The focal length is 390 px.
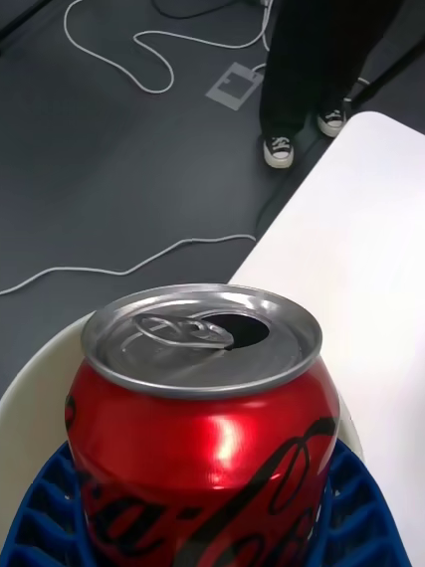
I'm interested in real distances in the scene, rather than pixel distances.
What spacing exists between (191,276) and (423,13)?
1566 mm

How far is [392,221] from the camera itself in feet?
1.772

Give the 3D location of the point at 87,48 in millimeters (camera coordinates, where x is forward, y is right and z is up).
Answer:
(1624, -519, 974)

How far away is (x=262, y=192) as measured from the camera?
1.363 m

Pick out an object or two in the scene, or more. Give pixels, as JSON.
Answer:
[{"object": "can", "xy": [204, 442]}]

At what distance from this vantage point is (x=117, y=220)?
52.16 inches

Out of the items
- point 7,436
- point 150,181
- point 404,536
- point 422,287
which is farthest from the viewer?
point 150,181

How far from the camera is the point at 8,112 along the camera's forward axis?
1.502 m

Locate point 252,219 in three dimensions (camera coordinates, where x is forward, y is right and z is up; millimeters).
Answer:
(1325, 133, 215)

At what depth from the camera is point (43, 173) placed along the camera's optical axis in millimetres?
1399

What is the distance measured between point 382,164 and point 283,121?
2.611 ft

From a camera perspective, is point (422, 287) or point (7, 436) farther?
point (422, 287)

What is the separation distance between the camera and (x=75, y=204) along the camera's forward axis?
4.430 feet

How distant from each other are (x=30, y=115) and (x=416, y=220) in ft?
4.848

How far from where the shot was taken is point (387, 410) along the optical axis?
0.450 metres

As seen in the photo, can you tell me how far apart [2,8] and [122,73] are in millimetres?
630

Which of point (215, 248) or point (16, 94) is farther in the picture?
point (16, 94)

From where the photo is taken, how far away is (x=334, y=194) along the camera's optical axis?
0.554 metres
